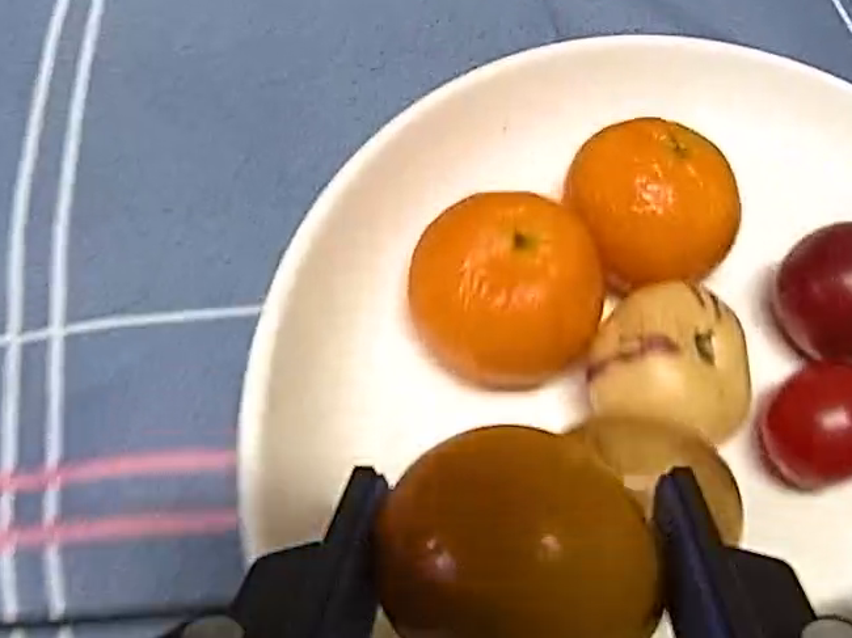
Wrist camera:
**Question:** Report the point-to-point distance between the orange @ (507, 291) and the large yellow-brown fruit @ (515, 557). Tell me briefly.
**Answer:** A string stretched from the orange @ (507, 291) to the large yellow-brown fruit @ (515, 557) would measure 8.3 centimetres.

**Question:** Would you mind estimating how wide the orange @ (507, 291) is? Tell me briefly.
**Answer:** A grasp on the orange @ (507, 291) requires a jaw opening of about 4.3 centimetres.

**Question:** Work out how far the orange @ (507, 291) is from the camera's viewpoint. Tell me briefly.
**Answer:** The orange @ (507, 291) sits 17.2 centimetres from the camera.

